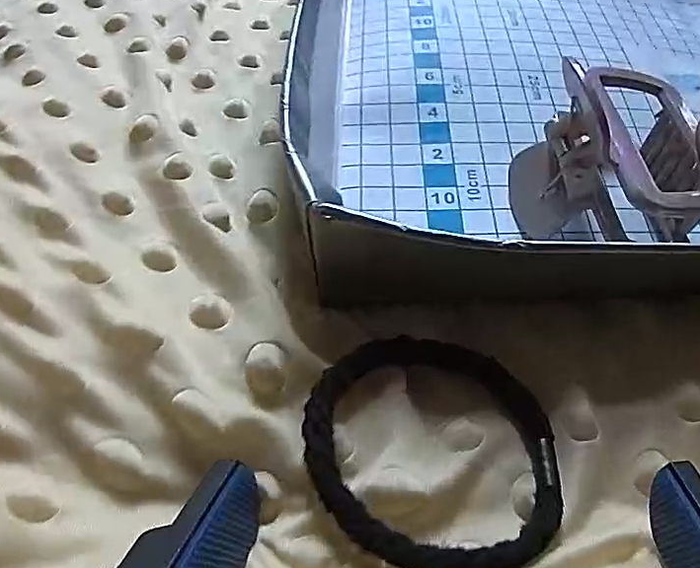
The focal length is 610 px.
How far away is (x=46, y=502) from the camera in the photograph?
0.093m

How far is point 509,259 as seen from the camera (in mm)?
132

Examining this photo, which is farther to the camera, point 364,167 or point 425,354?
point 364,167

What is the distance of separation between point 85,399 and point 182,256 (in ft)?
0.174

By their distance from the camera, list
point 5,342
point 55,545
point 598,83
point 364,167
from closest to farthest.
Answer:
point 55,545 < point 5,342 < point 598,83 < point 364,167

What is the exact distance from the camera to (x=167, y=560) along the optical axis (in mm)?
81

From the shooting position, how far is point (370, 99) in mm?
210

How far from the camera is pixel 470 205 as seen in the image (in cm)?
17.9

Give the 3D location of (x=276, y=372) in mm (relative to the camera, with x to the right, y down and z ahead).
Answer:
(-16, 19, 133)

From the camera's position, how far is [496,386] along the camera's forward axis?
0.442 ft

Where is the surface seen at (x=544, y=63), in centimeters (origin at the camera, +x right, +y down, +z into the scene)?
(7.3, -8.7, 21.8)

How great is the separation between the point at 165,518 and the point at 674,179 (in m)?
0.149

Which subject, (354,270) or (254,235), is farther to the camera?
(254,235)

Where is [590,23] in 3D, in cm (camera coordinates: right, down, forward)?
(10.3, -11.8, 23.8)

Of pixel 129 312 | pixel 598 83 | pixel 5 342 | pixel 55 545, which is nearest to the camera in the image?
pixel 55 545

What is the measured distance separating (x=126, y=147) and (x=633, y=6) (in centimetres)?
23.7

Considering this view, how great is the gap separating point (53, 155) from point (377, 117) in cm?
10.7

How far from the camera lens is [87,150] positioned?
163 millimetres

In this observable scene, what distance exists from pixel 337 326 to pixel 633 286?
0.246ft

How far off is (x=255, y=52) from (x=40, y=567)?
0.196 metres

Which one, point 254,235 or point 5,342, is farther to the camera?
point 254,235

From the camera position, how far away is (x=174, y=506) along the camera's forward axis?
10.1cm

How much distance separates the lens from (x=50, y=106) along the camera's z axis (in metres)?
0.169
